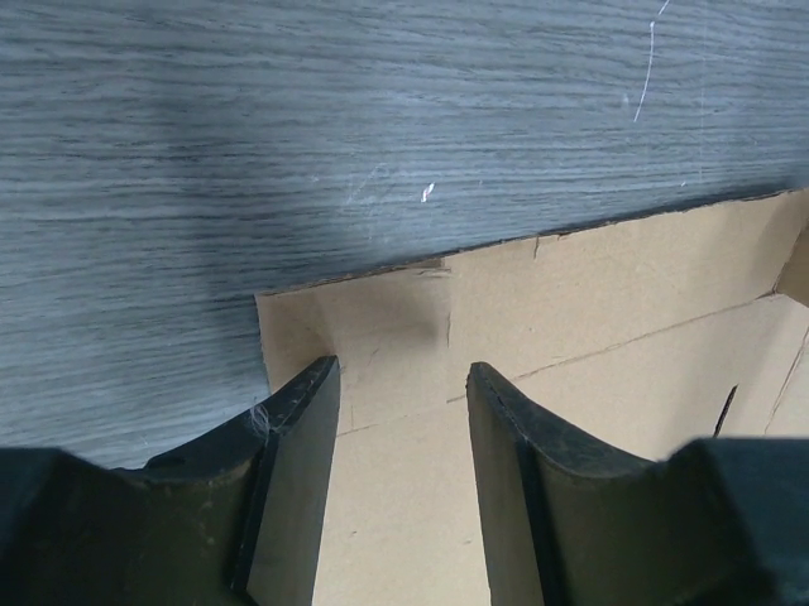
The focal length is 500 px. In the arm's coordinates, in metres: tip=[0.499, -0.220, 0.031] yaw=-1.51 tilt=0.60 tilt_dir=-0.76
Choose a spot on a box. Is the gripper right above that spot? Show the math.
Box: pixel (650, 327)
Going straight down, the gripper lands at: (381, 342)
Error right in the picture ≈ 0.130 m
Error up in the picture ≈ -0.026 m (as if seen from straight overhead; perspective puts the point's pixel above the landing spot)
Picture right, in the arm's axes = (cos(yaw), sin(yaw)) = (cos(-1.51), sin(-1.51)) = (0.061, -0.998)
Picture up, in the arm's axes = (-sin(yaw), cos(yaw)) = (0.998, 0.061)
Move = error right × picture right + error up × picture up = 0.130 × (0.061, -0.998) + (-0.026) × (0.998, 0.061) = (-0.018, -0.131) m
Target = tip + move = (0.499, -0.220) + (-0.018, -0.131) = (0.481, -0.351) m
Distance to move = √((-0.018)² + (-0.131)²) = 0.132 m
Lined up (within 0.02 m)? 0.132 ≥ 0.02, so no
